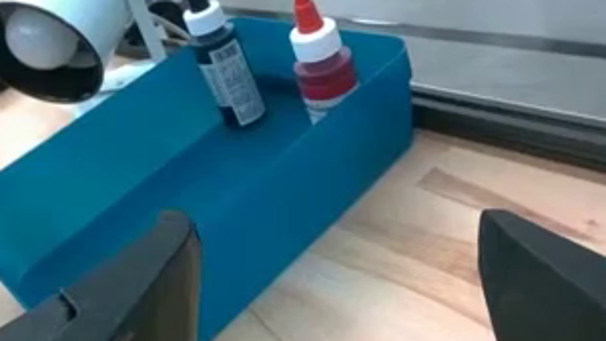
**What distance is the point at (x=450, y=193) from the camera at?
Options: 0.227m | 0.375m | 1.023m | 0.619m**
0.375m

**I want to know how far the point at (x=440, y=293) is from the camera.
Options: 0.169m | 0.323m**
0.323m

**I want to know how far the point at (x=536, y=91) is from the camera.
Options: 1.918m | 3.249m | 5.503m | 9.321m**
1.918m

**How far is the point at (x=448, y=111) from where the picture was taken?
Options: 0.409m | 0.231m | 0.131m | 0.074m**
0.409m

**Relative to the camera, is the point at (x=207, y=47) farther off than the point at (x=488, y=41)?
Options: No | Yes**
No

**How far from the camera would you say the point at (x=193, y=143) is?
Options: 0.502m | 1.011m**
0.502m

